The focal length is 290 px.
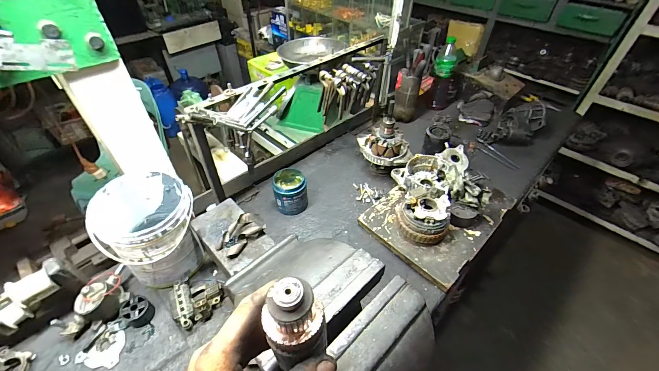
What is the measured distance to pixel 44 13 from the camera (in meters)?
0.49

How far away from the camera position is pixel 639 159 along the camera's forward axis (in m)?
1.57

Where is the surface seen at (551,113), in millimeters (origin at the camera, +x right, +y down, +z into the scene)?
(945, -305, 1253)

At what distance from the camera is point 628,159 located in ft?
5.22

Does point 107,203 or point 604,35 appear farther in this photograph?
point 604,35

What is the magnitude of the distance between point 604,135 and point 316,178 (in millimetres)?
1853

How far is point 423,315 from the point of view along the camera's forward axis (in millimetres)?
368

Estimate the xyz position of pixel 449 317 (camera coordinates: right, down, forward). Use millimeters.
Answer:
(576, 634, 1410)

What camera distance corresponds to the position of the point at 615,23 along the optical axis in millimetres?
1502

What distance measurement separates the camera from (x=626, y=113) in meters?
1.57

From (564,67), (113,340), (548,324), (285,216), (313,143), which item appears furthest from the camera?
(564,67)

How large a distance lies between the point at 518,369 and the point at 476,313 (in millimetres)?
261

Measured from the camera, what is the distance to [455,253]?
719 millimetres

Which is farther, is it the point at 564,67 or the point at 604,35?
the point at 564,67

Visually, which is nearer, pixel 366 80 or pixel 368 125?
pixel 366 80

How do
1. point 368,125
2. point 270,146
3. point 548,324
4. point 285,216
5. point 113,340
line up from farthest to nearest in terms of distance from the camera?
point 548,324
point 270,146
point 368,125
point 285,216
point 113,340

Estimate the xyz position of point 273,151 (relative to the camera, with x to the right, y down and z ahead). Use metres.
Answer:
(-0.255, -0.157, 1.334)

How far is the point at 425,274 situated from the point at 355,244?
0.18 metres

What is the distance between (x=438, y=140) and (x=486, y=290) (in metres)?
1.07

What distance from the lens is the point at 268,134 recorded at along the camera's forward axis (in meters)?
1.30

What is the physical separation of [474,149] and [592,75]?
121.5cm

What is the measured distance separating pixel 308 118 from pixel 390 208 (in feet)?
1.72

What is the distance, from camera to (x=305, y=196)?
846 millimetres
